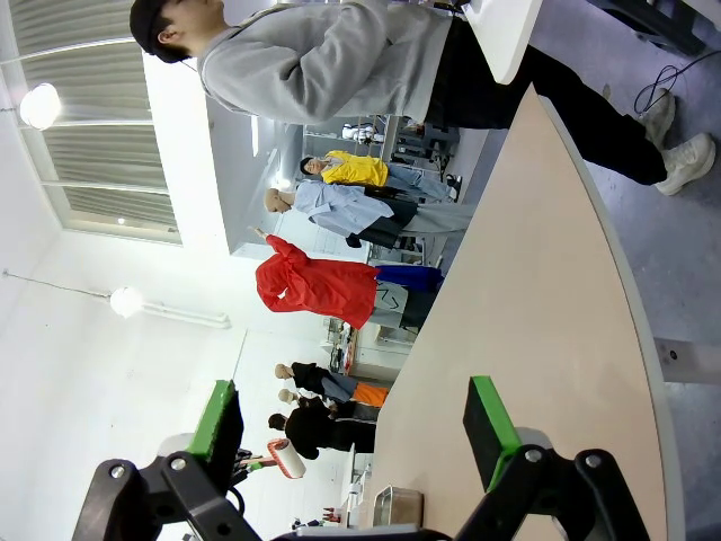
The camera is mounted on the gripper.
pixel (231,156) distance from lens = 143.4 in.
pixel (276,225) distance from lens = 189.9 in.
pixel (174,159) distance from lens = 131.6 in.
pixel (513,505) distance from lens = 3.1 in.
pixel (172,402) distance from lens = 151.2 in.
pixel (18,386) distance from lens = 120.5 in.
